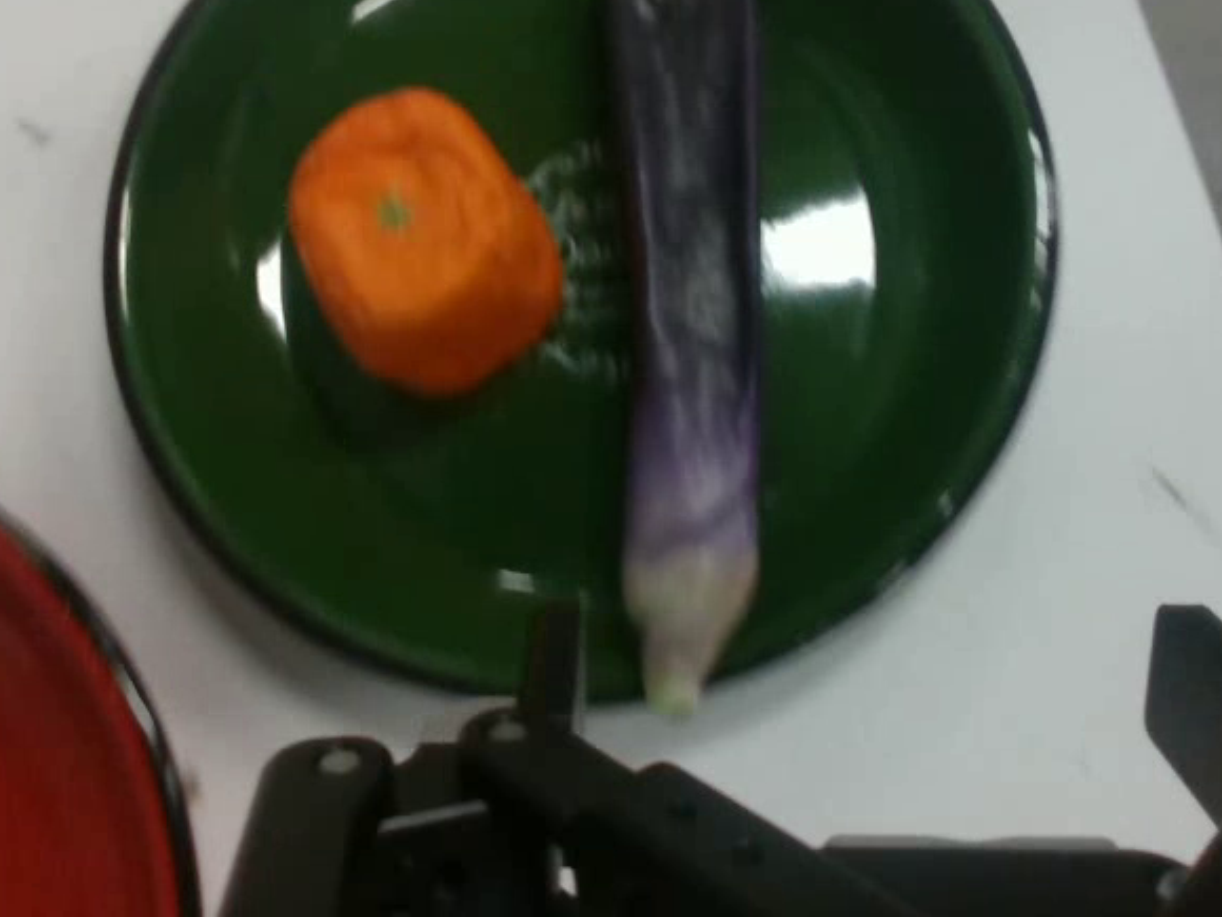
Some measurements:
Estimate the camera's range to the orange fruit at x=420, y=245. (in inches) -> 10.9 inches
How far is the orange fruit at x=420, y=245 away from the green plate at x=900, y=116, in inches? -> 5.1 inches
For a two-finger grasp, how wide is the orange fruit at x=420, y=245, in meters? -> 0.054 meters
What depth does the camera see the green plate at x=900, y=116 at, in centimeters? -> 32.7 centimeters
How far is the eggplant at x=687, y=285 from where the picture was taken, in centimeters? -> 28.7 centimeters
